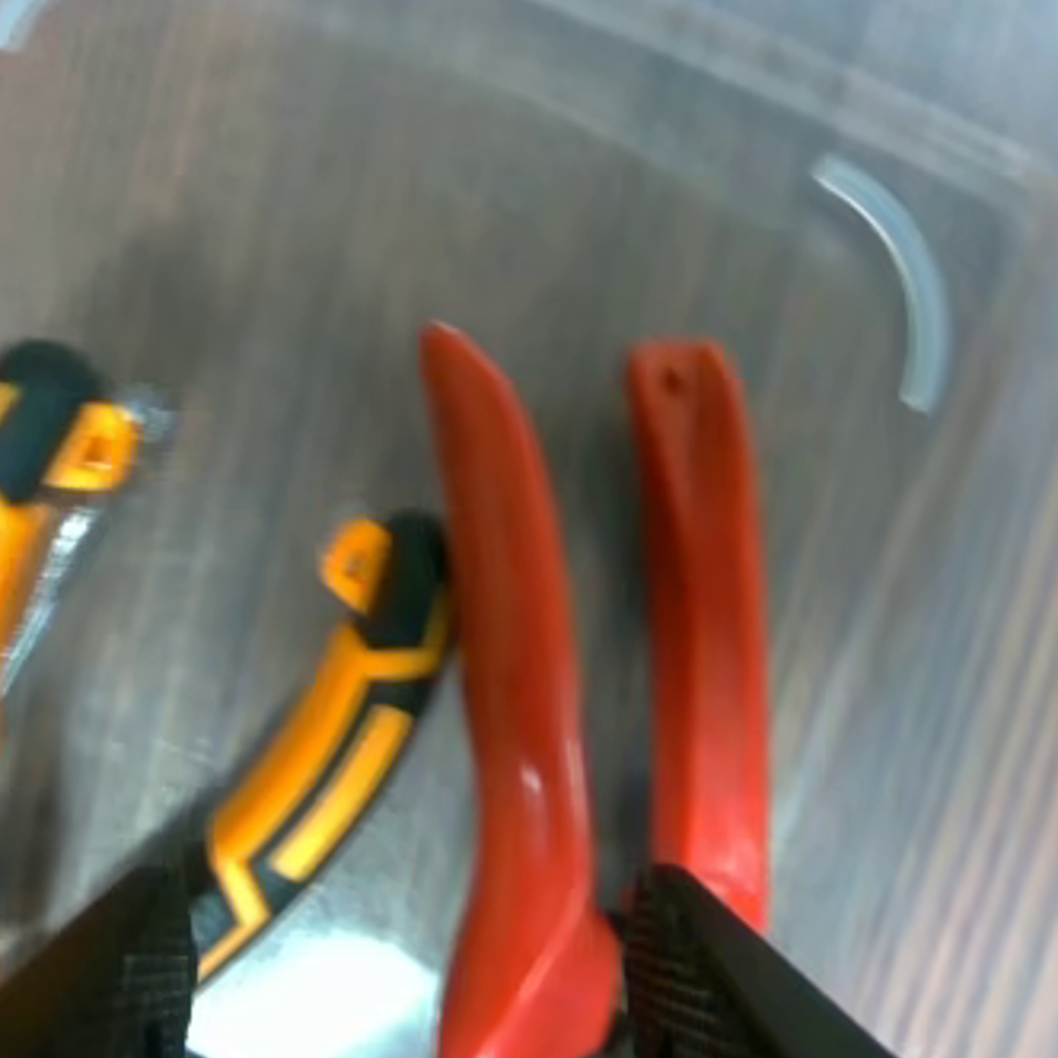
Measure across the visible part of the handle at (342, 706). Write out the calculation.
Real size ~ 6.5 cm
Edges: (232, 958), (426, 517)
Apparent size = sqrt((426 - 232)**2 + (958 - 517)**2) = 482 px
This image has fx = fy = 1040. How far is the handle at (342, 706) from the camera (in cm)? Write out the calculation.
Depth = focal length * real size / apparent size = 1040 * 6.5 / 482 = 14.0 cm
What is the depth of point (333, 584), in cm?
13.8
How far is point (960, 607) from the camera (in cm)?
15.4
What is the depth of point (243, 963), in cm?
15.9
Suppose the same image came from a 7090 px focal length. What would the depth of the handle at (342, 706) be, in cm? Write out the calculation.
Depth = focal length * real size / apparent size = 7090 * 6.5 / 482 = 95.6 cm
